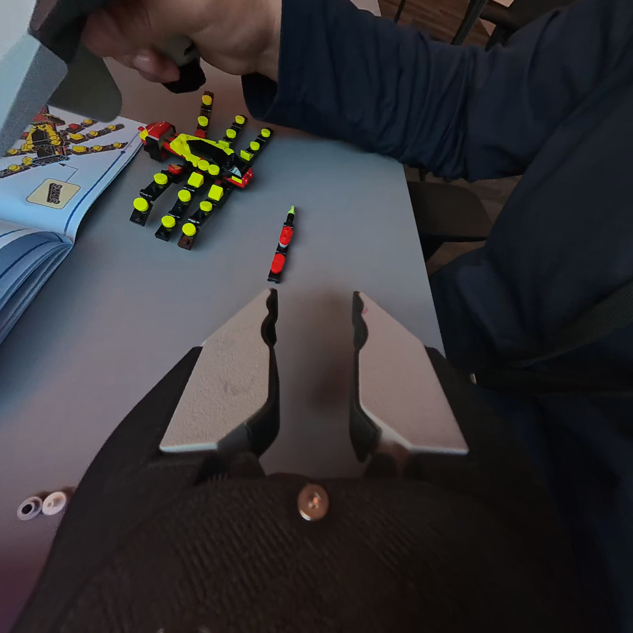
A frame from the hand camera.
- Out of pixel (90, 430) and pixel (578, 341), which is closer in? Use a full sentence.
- Weighing pixel (90, 430) against pixel (578, 341) for camera distance, the nearer is pixel (90, 430).
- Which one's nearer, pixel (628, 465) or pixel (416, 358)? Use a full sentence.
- In this photo, of pixel (628, 465) and pixel (416, 358), the one closer to the camera is pixel (416, 358).
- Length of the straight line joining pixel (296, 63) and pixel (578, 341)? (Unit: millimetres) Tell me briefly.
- Pixel (296, 63) and pixel (578, 341) are 275mm apart.
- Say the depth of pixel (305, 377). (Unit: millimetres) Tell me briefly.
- The estimated depth of pixel (305, 377) from the camera is 167mm.
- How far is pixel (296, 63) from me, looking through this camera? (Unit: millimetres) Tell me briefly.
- The range from the camera to pixel (296, 63) is 200mm.
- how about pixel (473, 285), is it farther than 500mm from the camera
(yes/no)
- No.
